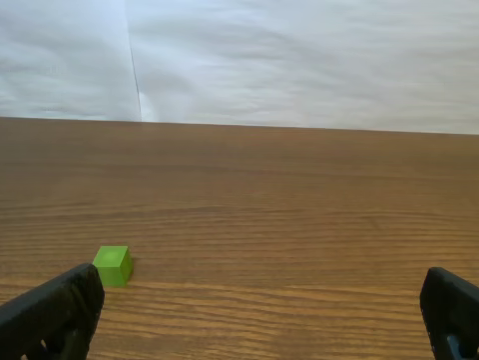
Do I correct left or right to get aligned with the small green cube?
left
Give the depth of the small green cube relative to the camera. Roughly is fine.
approx. 301 mm
